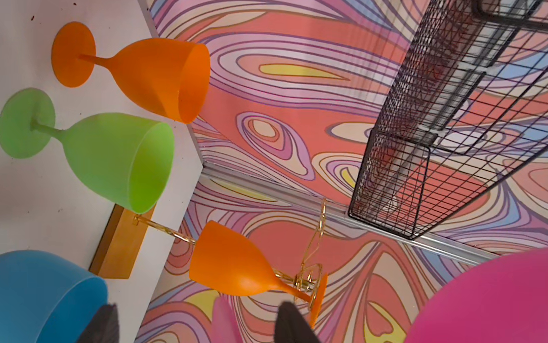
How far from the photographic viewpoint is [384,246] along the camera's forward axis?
3.209 ft

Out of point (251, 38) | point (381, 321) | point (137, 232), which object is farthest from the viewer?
point (381, 321)

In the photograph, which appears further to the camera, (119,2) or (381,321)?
(381,321)

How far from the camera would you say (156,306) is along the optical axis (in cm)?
88.9

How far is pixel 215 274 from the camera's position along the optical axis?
0.437 metres

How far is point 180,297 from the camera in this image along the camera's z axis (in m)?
0.903

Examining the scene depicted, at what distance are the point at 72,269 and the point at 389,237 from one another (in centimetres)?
86.7

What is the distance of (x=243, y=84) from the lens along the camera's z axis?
2.171 feet

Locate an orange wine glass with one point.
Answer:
[234,269]

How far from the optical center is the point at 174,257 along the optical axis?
943 millimetres

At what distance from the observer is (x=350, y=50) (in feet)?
1.763

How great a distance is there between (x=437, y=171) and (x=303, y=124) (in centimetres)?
25.7

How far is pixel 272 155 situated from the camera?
0.883 meters

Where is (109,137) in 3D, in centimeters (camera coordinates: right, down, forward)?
(-14.4, -2.7, 27.3)

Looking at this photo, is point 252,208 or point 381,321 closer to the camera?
point 381,321

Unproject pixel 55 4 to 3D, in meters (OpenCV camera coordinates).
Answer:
(-0.241, -0.173, 0.318)

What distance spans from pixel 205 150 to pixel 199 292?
35.7cm

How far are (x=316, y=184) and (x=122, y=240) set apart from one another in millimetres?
533
